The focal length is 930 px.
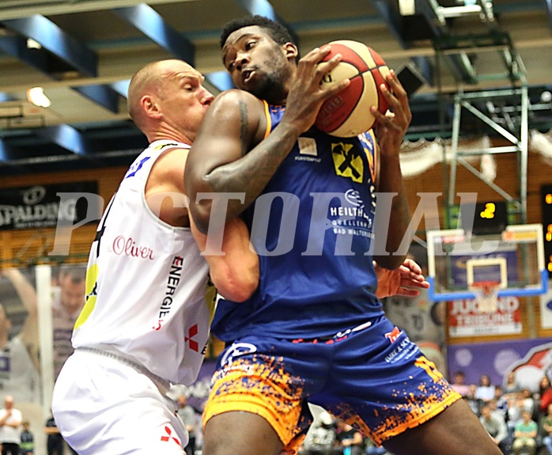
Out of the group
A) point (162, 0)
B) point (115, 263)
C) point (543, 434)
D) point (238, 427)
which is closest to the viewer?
point (238, 427)

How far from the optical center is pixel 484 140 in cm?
1574

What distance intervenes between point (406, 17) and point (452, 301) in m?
6.80

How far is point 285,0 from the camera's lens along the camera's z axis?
40.7 feet

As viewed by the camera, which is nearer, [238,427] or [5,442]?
[238,427]

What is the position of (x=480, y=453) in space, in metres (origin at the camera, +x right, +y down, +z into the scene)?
(0.70, 0.78, 3.21)

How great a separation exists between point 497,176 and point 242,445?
1554 cm

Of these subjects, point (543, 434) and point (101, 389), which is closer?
point (101, 389)

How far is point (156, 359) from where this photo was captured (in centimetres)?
339

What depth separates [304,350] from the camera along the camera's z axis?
3021 mm

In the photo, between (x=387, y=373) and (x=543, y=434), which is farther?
(x=543, y=434)

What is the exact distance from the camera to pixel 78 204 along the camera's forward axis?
20797mm

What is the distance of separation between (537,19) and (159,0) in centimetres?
580

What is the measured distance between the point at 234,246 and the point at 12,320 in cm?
1459

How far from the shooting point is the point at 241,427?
113 inches

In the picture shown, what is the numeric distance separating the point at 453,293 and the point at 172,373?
1048 centimetres

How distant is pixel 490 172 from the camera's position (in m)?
16.5

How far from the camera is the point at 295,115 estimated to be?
10.0ft

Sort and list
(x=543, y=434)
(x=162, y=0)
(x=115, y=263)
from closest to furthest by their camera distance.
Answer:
(x=115, y=263) → (x=162, y=0) → (x=543, y=434)

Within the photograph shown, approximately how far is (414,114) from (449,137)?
54.1 inches

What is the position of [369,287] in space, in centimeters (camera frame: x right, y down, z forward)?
(32, 21, 323)

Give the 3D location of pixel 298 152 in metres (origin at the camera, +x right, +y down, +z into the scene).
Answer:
(0.08, -0.26, 3.18)

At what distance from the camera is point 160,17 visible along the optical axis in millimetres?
12836
